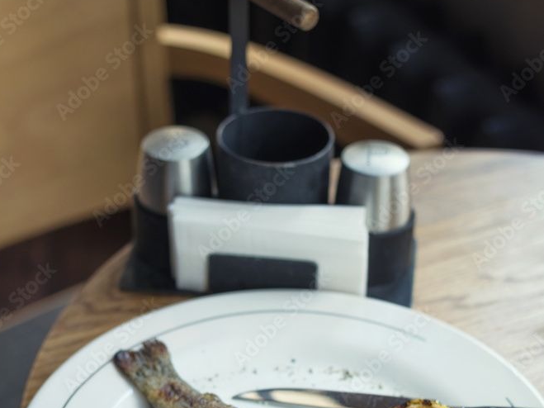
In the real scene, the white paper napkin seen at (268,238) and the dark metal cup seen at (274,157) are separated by 9.2 cm, point to point.
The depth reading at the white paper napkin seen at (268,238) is 79.0 cm.
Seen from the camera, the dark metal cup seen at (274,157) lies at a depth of 85.2 cm.
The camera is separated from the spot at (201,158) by 81.5 cm.
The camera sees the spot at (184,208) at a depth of 79.6 cm.
